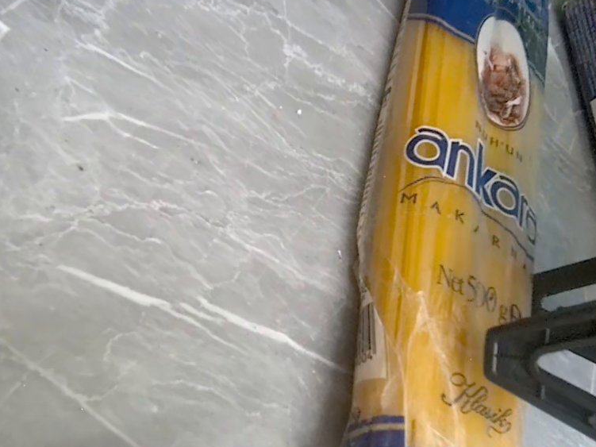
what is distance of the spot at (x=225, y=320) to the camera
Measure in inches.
Roughly 6.6 in.
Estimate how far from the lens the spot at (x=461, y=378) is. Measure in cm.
The spot at (x=461, y=378) sits about 17.0 cm away.
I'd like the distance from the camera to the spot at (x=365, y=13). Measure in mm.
Around 246 mm.
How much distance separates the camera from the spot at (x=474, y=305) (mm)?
It's roughly 185 mm from the lens.
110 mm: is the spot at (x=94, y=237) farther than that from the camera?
Yes.
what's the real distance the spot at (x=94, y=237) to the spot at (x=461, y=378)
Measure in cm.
About 12.0 cm apart.
